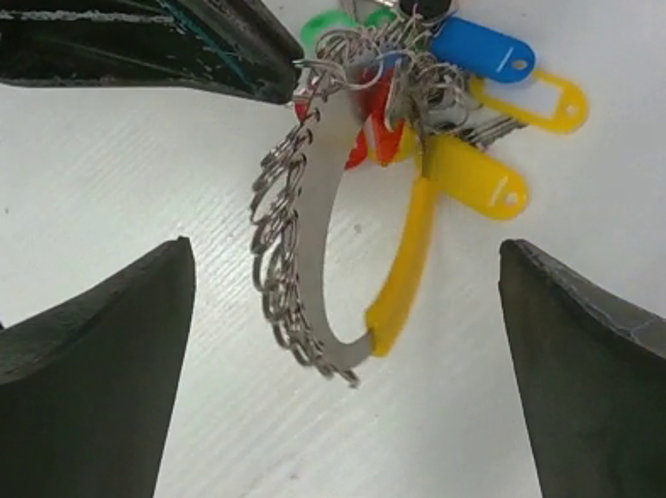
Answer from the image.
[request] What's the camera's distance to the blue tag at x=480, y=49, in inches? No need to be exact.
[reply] The camera is 11 in from the blue tag at x=480, y=49.
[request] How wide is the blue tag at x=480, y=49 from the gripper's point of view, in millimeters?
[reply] My estimate is 19 mm.
